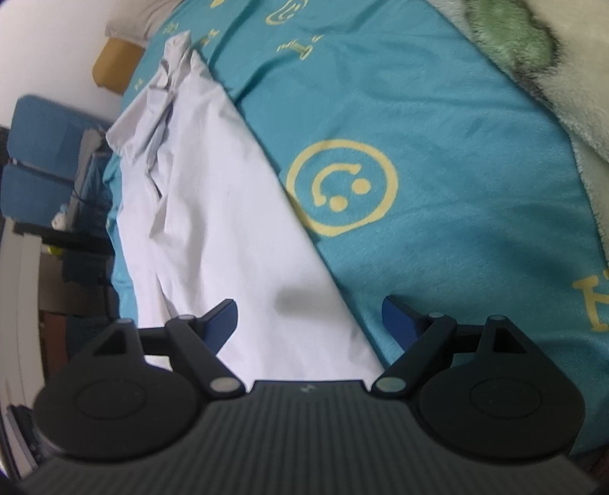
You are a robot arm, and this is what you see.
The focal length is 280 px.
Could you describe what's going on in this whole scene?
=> A dark two-fingered gripper reaches over a bed-like surface covered in patterned fabric, with a plain piece of cloth laid out on top. A fuzzy blanket lies at the upper right, and chairs and other furniture show at the left. The view is tilted, so the room appears at an angle.
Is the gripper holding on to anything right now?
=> Nothing; its fingers are open.
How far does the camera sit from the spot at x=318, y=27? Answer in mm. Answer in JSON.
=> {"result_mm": 252}
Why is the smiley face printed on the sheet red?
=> The smiley face is actually yellow, not red.
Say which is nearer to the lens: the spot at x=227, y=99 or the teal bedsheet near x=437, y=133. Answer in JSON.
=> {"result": "teal bedsheet near x=437, y=133"}
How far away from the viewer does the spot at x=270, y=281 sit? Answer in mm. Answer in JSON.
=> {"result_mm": 194}
